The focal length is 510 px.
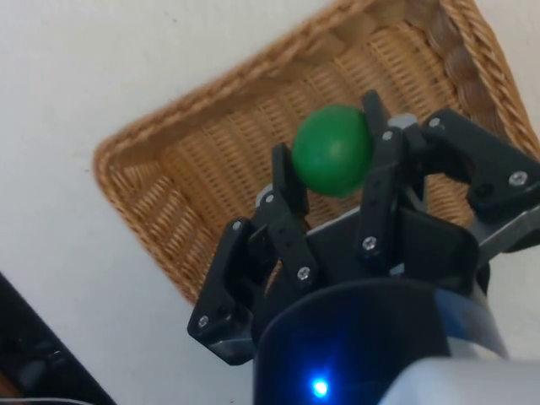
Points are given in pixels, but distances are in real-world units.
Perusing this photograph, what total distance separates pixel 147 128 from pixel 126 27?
0.088m

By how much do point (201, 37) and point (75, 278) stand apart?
1.014ft

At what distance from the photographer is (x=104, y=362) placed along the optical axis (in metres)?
0.627

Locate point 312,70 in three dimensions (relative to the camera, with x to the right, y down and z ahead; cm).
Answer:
(3.0, -10.4, 38.0)

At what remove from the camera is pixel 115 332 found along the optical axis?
1.948 ft

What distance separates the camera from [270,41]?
383mm

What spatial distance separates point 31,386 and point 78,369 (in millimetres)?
90

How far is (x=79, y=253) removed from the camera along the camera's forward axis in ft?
1.769

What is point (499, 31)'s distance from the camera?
1.136 ft

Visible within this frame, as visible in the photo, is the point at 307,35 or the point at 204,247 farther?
the point at 204,247

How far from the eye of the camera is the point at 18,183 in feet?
1.660

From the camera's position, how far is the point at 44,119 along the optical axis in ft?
1.511

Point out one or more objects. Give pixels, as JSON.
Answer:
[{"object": "ball", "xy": [332, 151]}]

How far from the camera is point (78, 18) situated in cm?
40.5

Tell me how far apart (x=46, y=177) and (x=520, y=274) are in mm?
438

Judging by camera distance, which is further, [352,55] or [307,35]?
[352,55]

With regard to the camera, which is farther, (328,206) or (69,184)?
(69,184)

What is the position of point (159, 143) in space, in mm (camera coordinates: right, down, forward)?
(-90, -54, 413)
